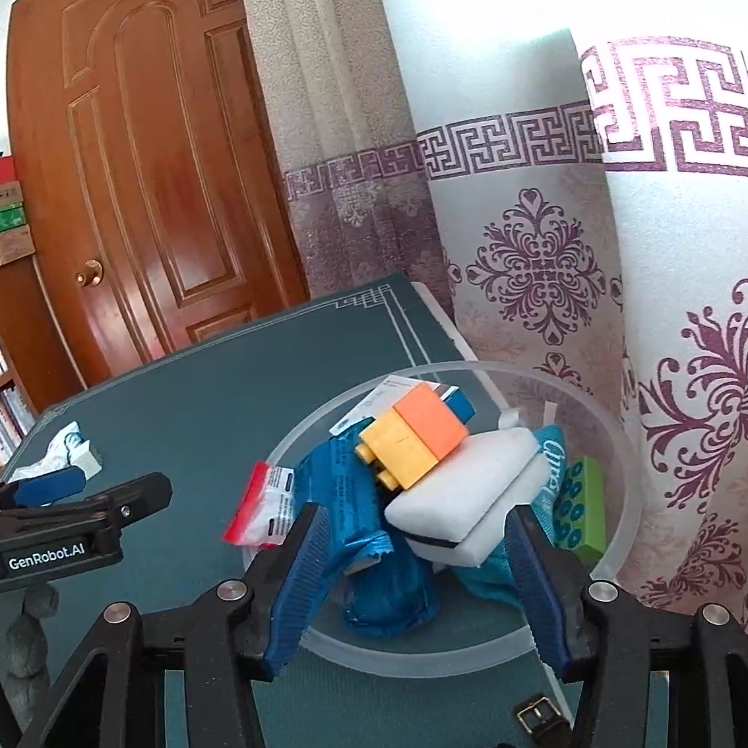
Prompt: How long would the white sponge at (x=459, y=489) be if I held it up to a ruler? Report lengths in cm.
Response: 6.4cm

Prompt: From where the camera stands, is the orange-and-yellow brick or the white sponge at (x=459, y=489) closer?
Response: the white sponge

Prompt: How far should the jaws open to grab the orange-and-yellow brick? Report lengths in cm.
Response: 3.9cm

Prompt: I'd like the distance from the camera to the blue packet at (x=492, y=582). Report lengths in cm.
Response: 17.3cm

